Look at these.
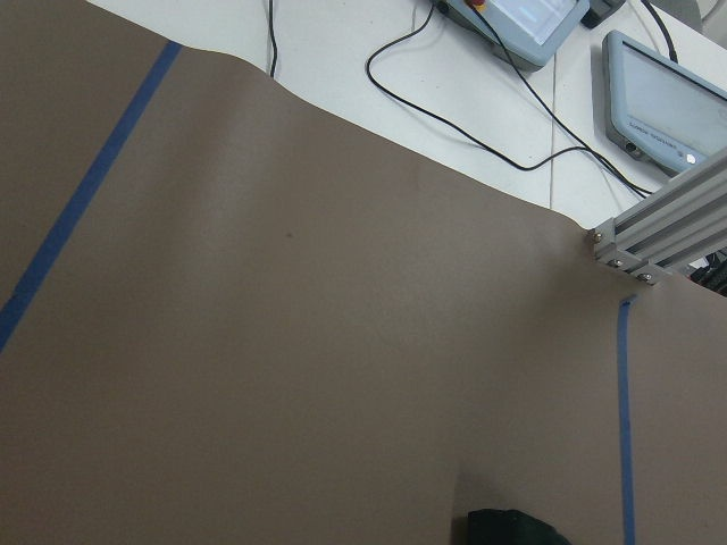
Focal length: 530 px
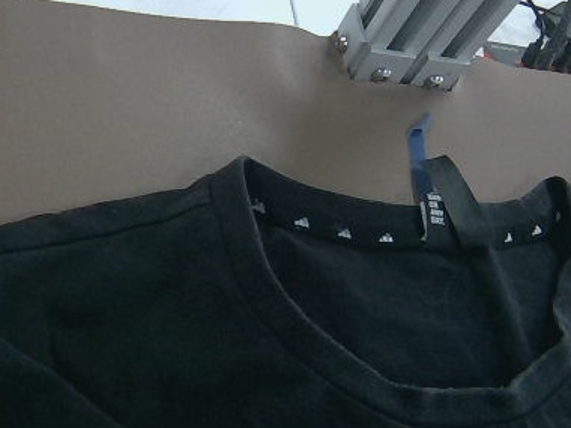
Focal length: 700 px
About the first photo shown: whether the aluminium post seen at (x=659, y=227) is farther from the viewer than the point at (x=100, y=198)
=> Yep
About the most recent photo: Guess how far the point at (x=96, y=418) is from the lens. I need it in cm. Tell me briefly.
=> About 23.8 cm.
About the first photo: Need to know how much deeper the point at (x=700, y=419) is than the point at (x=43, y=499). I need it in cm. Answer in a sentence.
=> The point at (x=700, y=419) is 17.7 cm farther back.
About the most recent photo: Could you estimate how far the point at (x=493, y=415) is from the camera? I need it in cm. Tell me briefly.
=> About 29.0 cm.
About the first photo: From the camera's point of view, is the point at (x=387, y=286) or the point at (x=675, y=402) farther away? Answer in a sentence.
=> It would be the point at (x=675, y=402).
